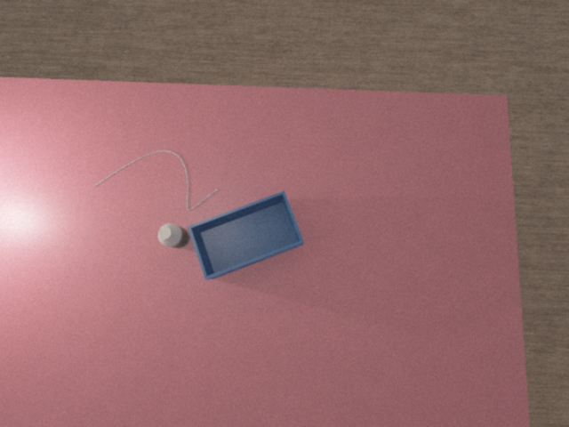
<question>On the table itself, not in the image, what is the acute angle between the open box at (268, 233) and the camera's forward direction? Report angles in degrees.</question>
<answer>approximately 69 degrees</answer>
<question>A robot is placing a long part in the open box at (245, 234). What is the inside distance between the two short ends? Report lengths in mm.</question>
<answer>approximately 239 mm</answer>
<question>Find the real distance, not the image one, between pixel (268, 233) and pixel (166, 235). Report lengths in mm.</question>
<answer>approximately 264 mm</answer>
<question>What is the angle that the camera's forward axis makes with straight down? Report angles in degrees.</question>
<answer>approximately 10 degrees</answer>
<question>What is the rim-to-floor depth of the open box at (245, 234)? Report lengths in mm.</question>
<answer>approximately 103 mm</answer>
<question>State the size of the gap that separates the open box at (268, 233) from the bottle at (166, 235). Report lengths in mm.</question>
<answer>approximately 24 mm</answer>
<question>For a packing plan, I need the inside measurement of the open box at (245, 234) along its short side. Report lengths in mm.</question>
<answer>approximately 123 mm</answer>
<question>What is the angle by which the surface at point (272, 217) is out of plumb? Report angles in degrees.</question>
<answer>approximately 90 degrees</answer>
